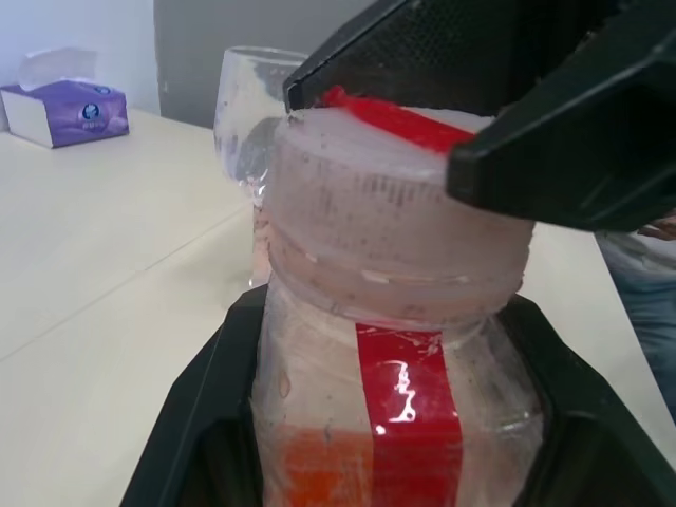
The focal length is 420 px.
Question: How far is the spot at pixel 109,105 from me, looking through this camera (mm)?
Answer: 565 mm

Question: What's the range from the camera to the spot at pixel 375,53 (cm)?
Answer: 6.9 cm

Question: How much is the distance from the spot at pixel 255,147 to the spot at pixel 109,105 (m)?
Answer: 0.444 m

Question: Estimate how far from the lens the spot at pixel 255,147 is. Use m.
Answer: 0.239 m

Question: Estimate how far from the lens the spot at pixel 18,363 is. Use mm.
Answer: 235 mm

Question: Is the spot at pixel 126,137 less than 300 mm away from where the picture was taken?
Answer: nope

